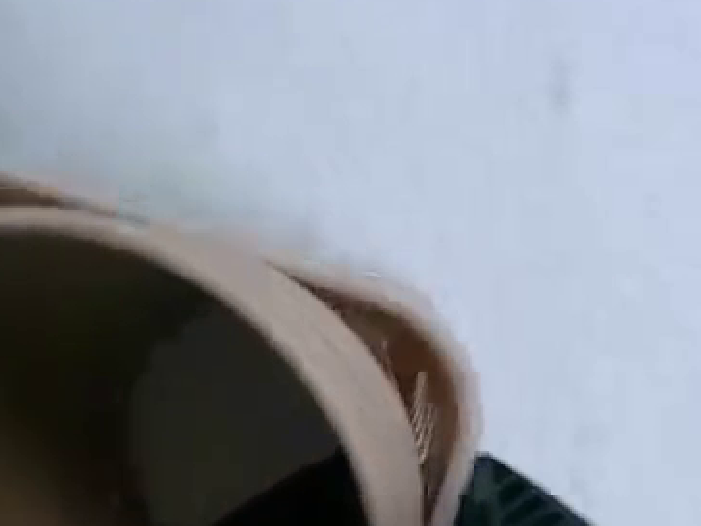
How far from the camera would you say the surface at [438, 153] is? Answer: 27.8 cm
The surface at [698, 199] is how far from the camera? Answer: 27.2 cm
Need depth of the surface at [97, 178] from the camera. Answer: 28.2 cm
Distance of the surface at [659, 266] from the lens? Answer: 27.0 cm
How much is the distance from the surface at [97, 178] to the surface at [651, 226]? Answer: 17.5 cm
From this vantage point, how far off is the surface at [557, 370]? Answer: 26.9 cm
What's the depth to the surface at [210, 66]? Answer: 28.4 cm
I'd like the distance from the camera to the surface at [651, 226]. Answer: 27.2 cm
